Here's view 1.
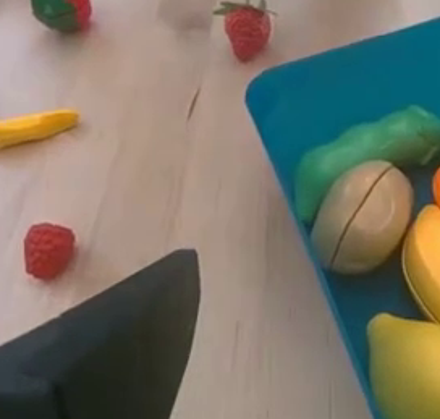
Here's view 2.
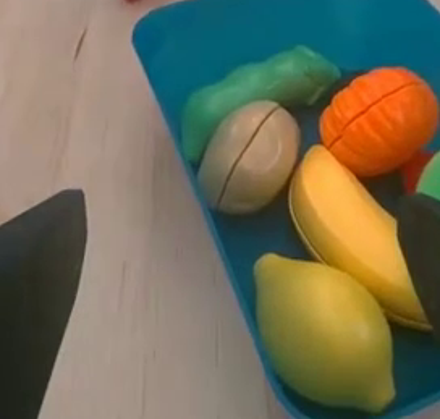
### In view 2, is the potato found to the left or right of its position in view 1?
left

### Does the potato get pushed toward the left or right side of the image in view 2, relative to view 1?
left

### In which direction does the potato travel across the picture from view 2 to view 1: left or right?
right

